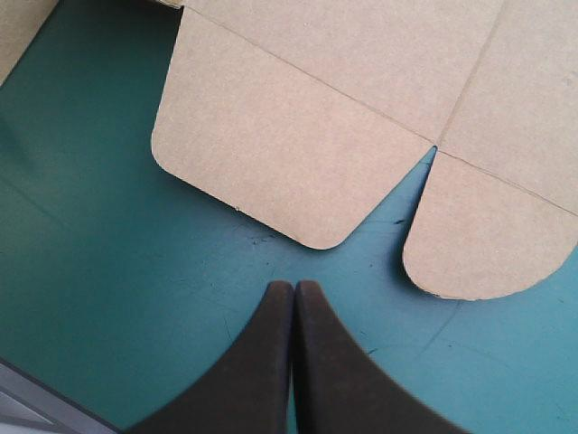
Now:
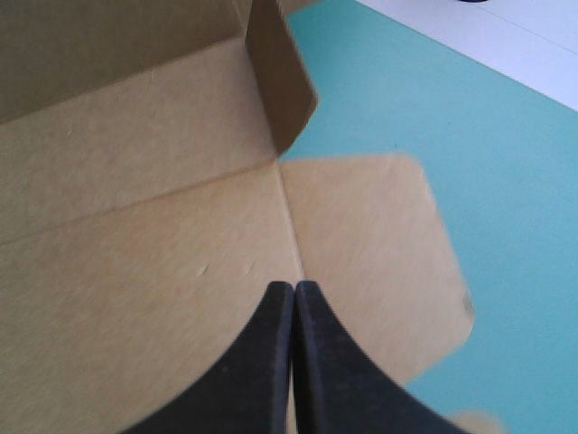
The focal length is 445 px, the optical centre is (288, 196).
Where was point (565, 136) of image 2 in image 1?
out of view
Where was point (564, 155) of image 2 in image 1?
out of view
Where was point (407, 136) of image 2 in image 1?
out of view
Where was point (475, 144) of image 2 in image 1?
out of view
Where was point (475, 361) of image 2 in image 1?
out of view
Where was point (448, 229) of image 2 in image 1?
out of view
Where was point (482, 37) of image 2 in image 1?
out of view
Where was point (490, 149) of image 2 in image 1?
out of view
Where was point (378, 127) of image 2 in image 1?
out of view
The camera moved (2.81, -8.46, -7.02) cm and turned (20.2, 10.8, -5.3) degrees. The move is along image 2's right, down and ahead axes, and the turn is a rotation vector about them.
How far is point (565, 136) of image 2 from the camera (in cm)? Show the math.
Same point in image 1: out of view, so can't triangulate
Depth by eye ≈ 59.3 cm
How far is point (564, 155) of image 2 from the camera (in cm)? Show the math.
Same point in image 1: out of view, so can't triangulate
Depth by eye ≈ 57.4 cm
